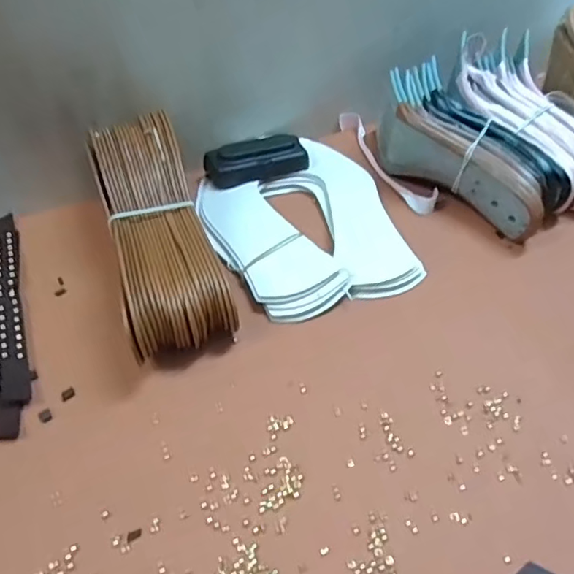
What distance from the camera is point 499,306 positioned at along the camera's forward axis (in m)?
0.45

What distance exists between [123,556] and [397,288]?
29.2 cm

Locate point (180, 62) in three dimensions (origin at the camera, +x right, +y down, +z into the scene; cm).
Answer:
(-10.2, -21.4, 51.0)

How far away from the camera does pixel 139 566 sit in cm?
30.9

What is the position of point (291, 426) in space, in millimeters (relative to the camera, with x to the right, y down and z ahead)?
(3, 99, 375)

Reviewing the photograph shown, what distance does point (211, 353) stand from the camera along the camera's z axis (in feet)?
1.37

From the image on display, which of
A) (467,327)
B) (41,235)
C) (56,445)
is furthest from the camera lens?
(41,235)

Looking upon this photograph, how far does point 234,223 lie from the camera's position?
505 millimetres

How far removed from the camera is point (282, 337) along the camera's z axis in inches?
16.86

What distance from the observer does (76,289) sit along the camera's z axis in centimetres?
45.7

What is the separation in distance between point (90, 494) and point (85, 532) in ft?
0.07

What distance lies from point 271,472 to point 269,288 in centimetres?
15.3

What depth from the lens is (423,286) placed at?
47.1cm

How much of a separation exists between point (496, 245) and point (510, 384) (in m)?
0.17

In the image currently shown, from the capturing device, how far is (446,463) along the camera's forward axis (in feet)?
1.17

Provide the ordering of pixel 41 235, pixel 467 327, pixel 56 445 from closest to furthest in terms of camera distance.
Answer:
pixel 56 445
pixel 467 327
pixel 41 235

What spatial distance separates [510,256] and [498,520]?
0.855ft

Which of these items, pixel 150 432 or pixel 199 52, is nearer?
pixel 150 432

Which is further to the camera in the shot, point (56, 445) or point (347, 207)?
point (347, 207)

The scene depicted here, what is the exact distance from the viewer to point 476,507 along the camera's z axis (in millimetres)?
338

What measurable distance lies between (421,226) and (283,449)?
27.6cm

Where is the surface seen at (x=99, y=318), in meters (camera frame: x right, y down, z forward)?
(-0.153, 0.026, 0.436)

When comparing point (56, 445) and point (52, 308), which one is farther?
point (52, 308)
